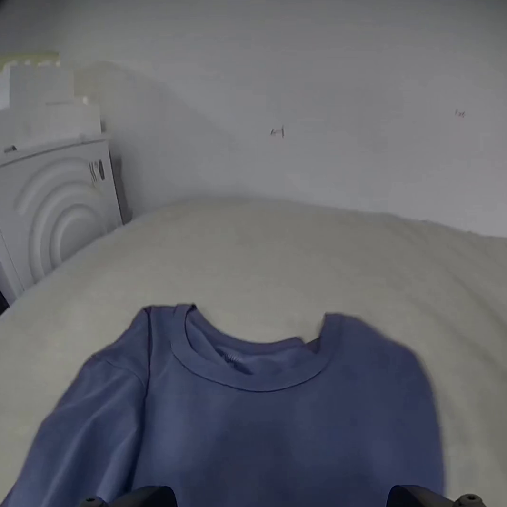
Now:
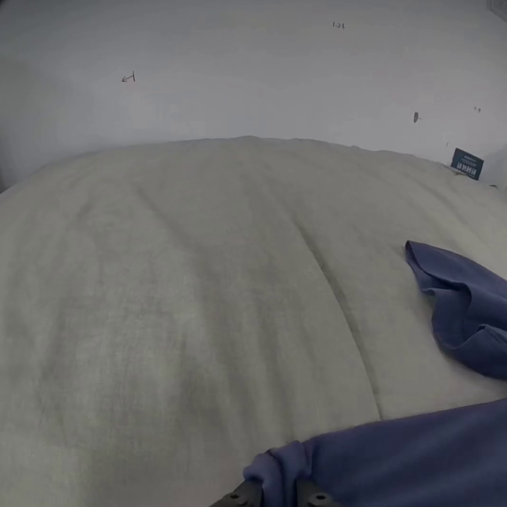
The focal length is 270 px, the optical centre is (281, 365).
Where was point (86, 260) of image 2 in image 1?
[434, 354]
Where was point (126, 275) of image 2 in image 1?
[477, 377]
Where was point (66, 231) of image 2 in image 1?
[373, 310]
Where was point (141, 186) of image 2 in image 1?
[393, 275]
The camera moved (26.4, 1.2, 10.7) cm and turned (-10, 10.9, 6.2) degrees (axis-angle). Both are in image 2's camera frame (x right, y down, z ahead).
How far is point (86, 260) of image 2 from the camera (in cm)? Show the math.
In image 1: (434, 354)
Lens distortion: too large to triangulate
Depth ≈ 17.1 cm
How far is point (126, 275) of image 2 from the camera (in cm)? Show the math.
In image 1: (477, 377)
Lens distortion: too large to triangulate
Depth ≈ 16.1 cm
